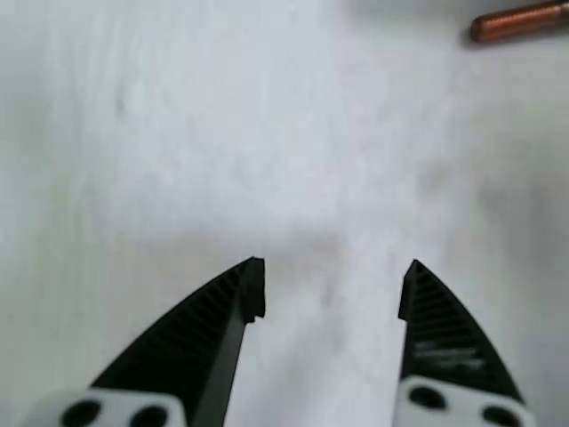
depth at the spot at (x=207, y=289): 4 in
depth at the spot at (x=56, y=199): 7 in
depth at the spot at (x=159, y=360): 3 in
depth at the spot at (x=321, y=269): 6 in
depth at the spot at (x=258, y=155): 6 in
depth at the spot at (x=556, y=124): 6 in
